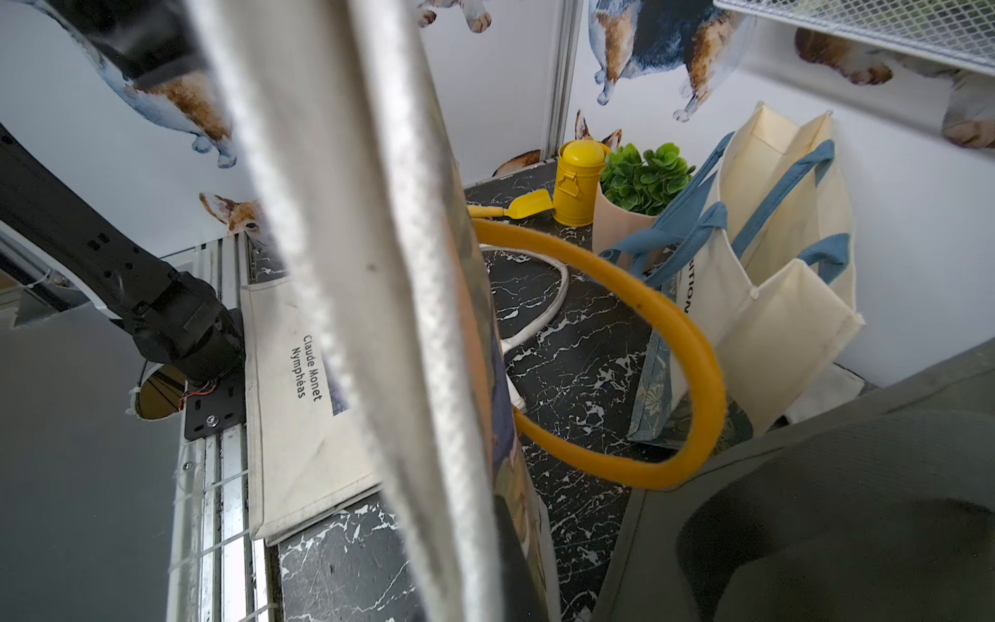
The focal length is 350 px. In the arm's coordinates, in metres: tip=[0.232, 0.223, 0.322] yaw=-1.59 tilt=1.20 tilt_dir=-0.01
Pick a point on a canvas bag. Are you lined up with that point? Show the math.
Canvas bag: pixel (772, 309)
Spot straight below the gripper: (495, 614)
Offset right in the picture: about 0.210 m
Offset up in the picture: about 0.156 m
Picture right, in the arm's axes = (cos(yaw), sin(yaw)) = (cos(-1.59), sin(-1.59)) = (-0.019, -1.000)
Picture up, in the arm's axes = (-sin(yaw), cos(yaw)) = (1.000, -0.019)
Move = offset right * picture right + offset up * picture up = 0.210 * (-0.019, -1.000) + 0.156 * (1.000, -0.019) = (0.152, -0.213) m
New position = tip + move = (0.232, 0.223) + (0.152, -0.213) = (0.384, 0.010) m
Length of the move = sqrt(0.152^2 + (-0.213)^2) = 0.262 m
Lined up (within 0.02 m)? 0.262 >= 0.02, so no
